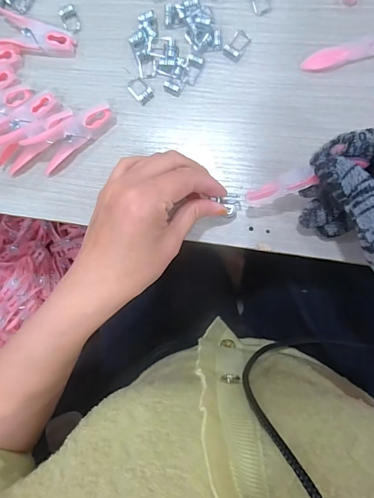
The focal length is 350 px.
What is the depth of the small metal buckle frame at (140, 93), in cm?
30.6
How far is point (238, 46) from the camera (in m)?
0.288
